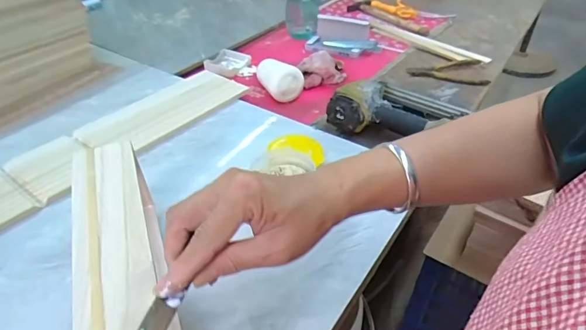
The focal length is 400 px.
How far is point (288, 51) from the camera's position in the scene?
3.089 feet

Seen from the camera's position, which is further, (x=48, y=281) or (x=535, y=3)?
(x=535, y=3)

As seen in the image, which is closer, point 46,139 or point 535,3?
point 46,139

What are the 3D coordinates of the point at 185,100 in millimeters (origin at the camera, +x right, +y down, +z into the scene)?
(-185, -110, 692)

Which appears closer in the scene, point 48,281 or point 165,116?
point 48,281

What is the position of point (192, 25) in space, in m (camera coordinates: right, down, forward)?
(-0.255, -0.354, 1.027)

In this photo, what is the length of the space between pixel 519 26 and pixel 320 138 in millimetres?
769

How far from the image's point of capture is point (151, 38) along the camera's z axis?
0.944 m

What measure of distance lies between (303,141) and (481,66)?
471 mm

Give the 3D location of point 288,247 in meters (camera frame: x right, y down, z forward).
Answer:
(-0.003, 0.057, 0.279)

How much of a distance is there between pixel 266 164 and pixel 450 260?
46.7 cm

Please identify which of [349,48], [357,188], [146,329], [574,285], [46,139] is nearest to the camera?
[574,285]

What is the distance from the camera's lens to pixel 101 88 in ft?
2.375

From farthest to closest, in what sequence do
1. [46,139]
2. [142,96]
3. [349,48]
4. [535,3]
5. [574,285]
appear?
[535,3] > [349,48] > [142,96] > [46,139] > [574,285]

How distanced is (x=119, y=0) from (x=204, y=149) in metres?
0.774

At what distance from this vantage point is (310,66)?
77.3 cm

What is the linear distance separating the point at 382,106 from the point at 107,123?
0.432m

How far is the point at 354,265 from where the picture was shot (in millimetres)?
433

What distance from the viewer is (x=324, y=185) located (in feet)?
0.984

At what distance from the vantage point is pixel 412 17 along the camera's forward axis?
41.47 inches

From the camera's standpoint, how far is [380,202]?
32.4cm

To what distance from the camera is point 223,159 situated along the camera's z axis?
1.875 ft

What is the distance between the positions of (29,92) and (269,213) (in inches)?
24.73
